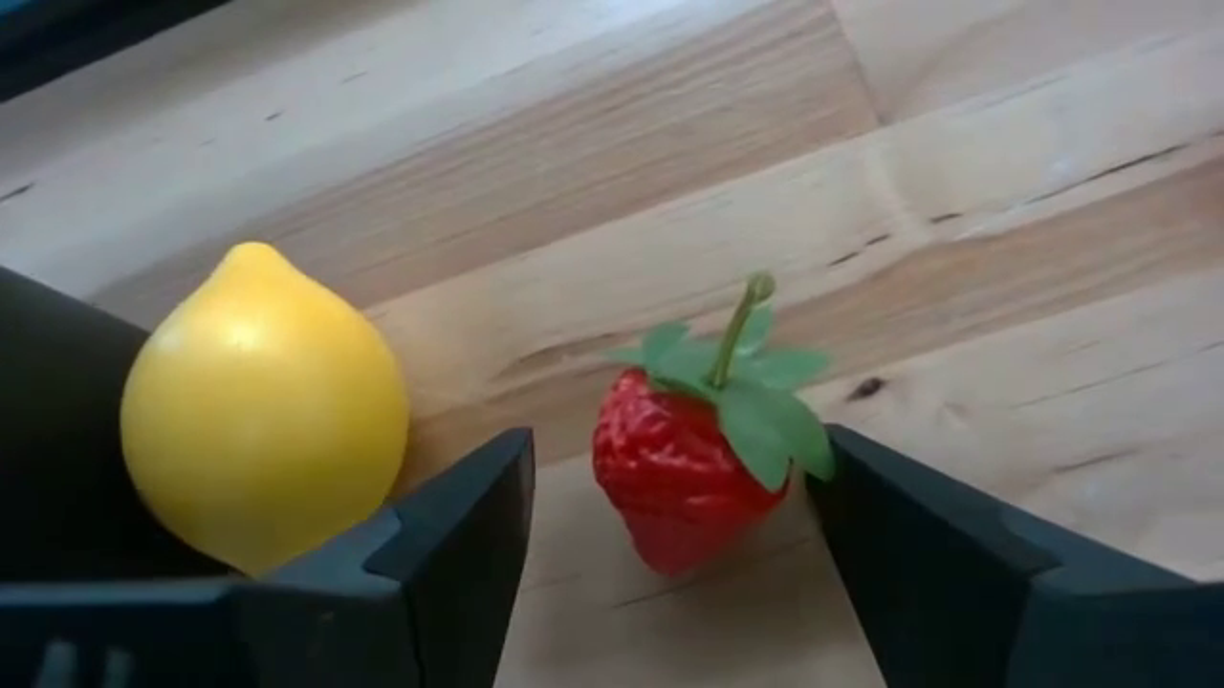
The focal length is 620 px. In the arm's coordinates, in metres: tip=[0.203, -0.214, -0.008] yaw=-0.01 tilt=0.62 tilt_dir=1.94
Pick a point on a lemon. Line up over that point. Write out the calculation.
Lemon: pixel (266, 413)
Where the gripper would land: (685, 450)
Error right in the picture ~ -0.058 m
Error up in the picture ~ 0.004 m
Picture right, in the arm's axes = (cos(yaw), sin(yaw)) = (cos(-0.01), sin(-0.01)) = (1.000, -0.010)
Picture up, in the arm's axes = (-sin(yaw), cos(yaw)) = (0.010, 1.000)
Move = error right * picture right + error up * picture up = -0.058 * (1.000, -0.010) + 0.004 * (0.010, 1.000) = (-0.058, 0.005) m
New position = tip + move = (0.203, -0.214) + (-0.058, 0.005) = (0.145, -0.209) m
Distance to move = sqrt((-0.058)**2 + 0.005**2) = 0.058 m
Lined up before the move (within 0.02 m)? 0.058 >= 0.02, so no
